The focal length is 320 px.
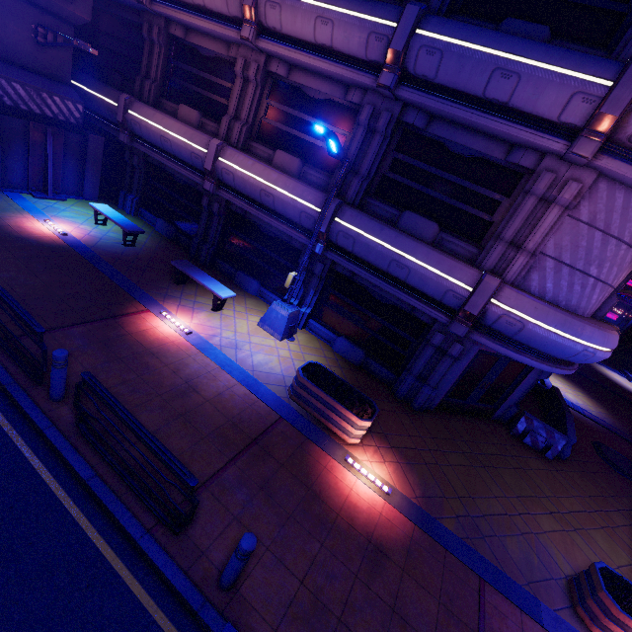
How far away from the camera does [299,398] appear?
807cm

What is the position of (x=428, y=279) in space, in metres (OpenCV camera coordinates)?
(3.03, -0.97, 8.55)

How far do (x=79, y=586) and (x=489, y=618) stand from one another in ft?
21.2

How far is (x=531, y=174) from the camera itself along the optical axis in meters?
7.99

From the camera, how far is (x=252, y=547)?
3.99m

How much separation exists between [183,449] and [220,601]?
2.44m

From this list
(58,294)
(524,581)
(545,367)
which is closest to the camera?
(524,581)

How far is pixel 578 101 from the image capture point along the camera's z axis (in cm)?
651

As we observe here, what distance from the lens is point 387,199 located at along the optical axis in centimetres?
984

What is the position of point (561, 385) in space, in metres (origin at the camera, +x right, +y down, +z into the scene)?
(14.58, 4.14, 18.78)

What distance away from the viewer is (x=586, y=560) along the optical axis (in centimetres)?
755

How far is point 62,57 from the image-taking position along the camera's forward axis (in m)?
11.8

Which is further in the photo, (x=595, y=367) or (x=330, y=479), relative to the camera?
(x=595, y=367)

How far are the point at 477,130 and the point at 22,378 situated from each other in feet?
38.1

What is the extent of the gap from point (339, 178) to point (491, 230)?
443cm

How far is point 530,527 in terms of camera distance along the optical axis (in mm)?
7746

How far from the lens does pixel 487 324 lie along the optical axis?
8.30m

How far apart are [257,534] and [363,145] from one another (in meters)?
10.0

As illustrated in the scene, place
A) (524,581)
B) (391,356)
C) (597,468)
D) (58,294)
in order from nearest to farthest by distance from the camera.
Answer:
1. (524,581)
2. (58,294)
3. (391,356)
4. (597,468)

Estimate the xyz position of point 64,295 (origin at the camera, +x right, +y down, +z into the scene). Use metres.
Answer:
(-6.54, -0.53, 8.23)

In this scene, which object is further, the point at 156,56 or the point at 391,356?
the point at 156,56

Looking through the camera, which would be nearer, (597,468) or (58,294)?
(58,294)

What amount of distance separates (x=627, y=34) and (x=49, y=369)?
13532mm
